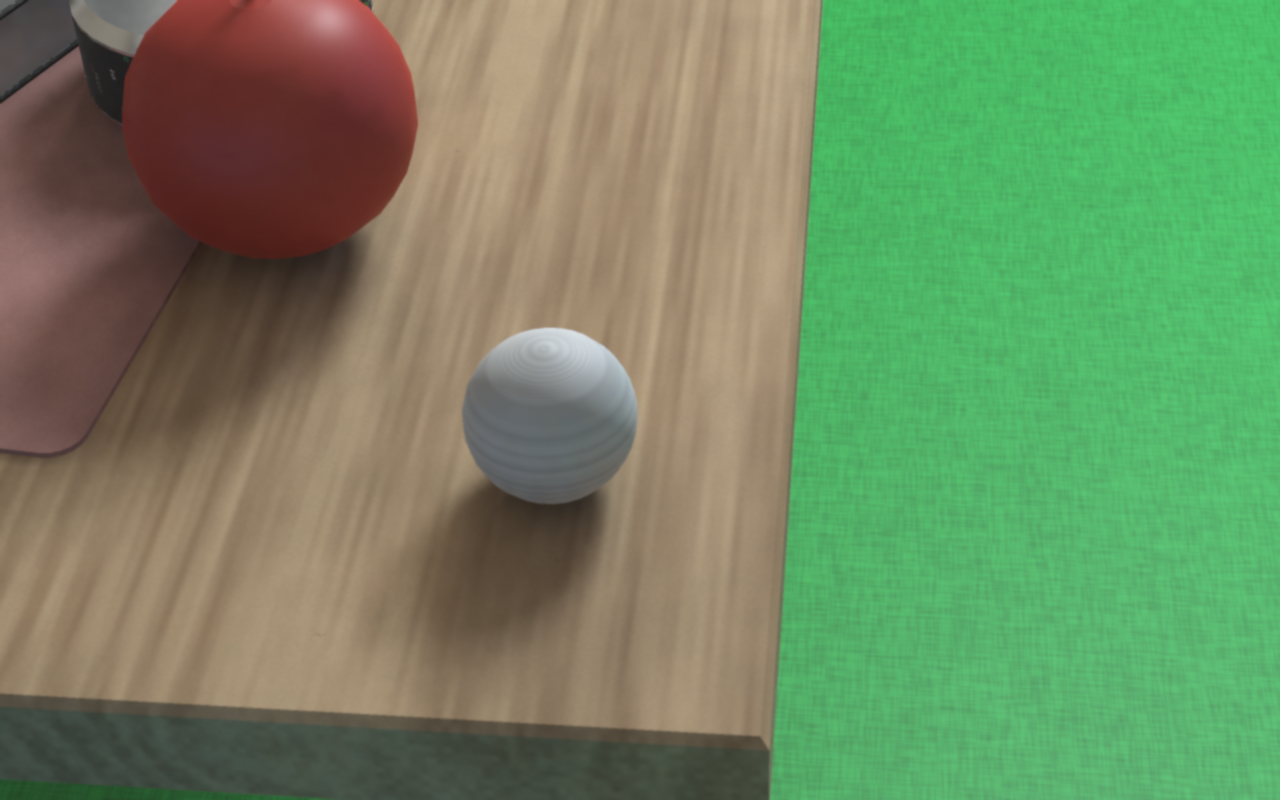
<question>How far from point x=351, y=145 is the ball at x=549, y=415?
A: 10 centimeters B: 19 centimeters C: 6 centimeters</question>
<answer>A: 10 centimeters</answer>
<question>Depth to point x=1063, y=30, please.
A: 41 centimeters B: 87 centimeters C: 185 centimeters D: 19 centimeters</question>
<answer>C: 185 centimeters</answer>
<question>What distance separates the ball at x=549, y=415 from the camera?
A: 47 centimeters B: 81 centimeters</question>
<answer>A: 47 centimeters</answer>
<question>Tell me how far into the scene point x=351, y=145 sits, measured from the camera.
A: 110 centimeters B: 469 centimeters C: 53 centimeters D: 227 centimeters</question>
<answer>C: 53 centimeters</answer>
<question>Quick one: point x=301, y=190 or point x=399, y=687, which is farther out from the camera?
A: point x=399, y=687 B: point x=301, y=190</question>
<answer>B: point x=301, y=190</answer>
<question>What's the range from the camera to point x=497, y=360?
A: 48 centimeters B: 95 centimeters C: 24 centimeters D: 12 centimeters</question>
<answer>A: 48 centimeters</answer>
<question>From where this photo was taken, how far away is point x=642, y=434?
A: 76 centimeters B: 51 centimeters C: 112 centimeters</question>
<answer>B: 51 centimeters</answer>
